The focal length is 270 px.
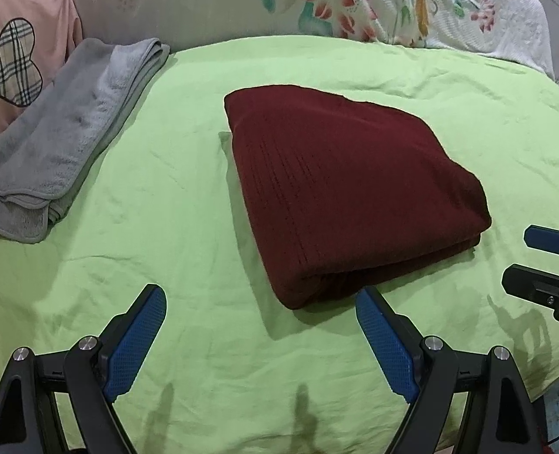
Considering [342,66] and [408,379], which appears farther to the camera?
[342,66]

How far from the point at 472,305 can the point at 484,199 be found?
0.10 metres

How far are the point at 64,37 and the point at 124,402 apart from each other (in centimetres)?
73.9

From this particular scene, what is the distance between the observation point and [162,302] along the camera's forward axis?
0.11 metres

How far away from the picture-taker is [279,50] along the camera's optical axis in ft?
1.52

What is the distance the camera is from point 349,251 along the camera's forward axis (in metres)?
0.18

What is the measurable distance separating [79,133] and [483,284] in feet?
1.87

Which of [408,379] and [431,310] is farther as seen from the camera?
[431,310]

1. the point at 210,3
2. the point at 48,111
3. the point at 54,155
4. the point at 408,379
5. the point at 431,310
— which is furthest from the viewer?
the point at 210,3

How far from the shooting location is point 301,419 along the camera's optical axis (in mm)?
161

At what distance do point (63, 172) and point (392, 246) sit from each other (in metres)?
0.40

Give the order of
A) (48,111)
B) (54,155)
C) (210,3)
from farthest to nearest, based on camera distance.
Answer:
1. (210,3)
2. (48,111)
3. (54,155)

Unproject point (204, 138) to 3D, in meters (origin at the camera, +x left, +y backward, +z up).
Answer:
(0.102, -0.344, 0.121)

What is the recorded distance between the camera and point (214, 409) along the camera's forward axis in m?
0.17

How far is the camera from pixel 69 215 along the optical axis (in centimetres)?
28.1

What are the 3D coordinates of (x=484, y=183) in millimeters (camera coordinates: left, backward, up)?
(-283, -286, 55)

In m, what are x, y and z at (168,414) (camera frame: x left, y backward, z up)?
(0.084, -0.161, -0.151)

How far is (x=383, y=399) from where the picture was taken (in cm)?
16.4

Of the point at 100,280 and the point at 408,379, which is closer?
the point at 408,379

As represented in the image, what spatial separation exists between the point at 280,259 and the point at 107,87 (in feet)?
1.51

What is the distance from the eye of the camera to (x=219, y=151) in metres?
0.33

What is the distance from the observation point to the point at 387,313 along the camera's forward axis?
93mm

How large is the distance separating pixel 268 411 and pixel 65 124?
0.51m
